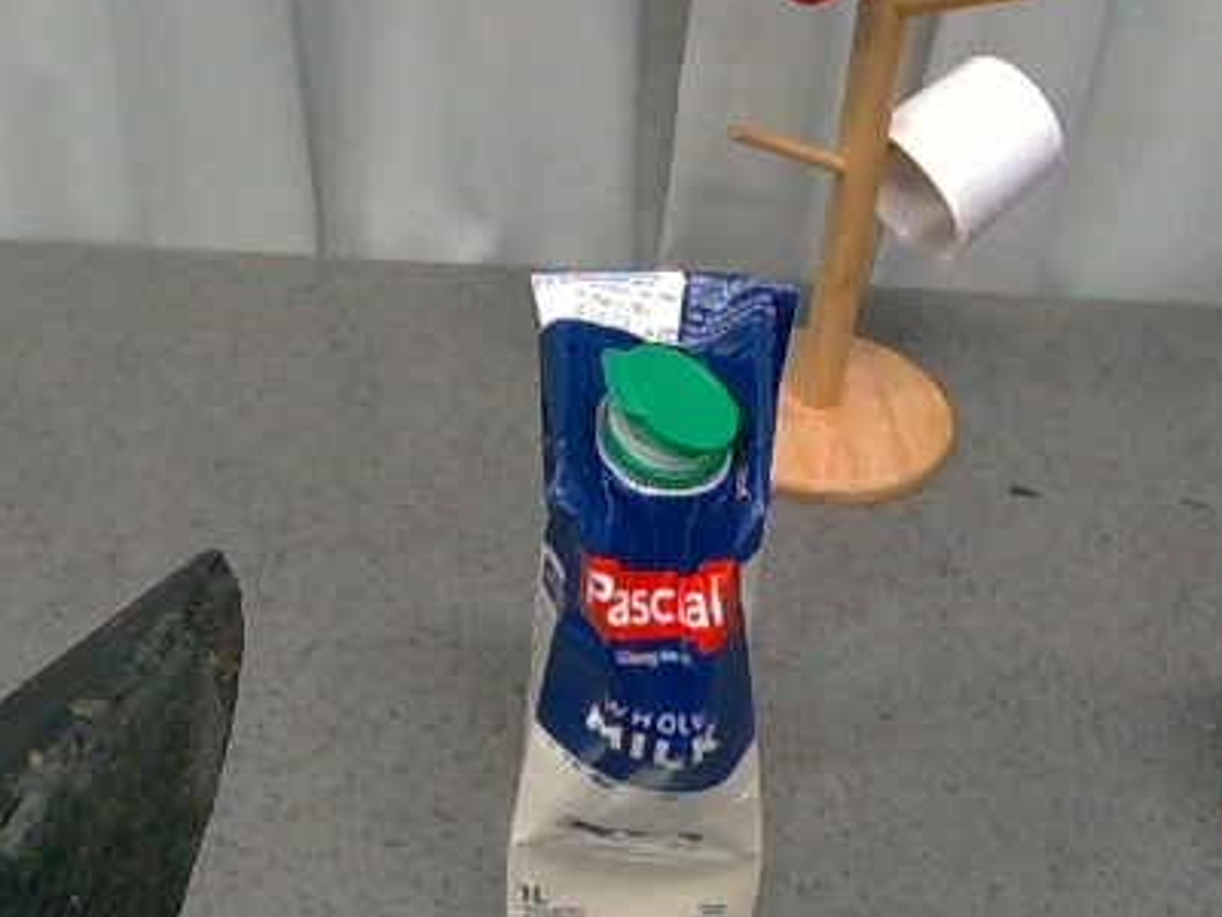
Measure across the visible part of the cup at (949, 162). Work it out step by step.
Real size ≈ 9.3 cm
Edges: (885, 225), (1032, 83)
Size in the image = √((1032 − 885)² + (225 − 83)²) = 204 px
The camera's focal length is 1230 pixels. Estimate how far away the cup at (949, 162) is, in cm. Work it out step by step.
Depth = focal length × real size / size in the image = 1230 × 9.3 / 204 = 56.1 cm
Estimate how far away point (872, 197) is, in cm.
52.2
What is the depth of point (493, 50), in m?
0.640
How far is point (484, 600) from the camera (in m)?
0.488
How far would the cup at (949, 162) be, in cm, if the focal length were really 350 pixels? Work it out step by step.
Depth = focal length × real size / size in the image = 350 × 9.3 / 204 = 16.0 cm
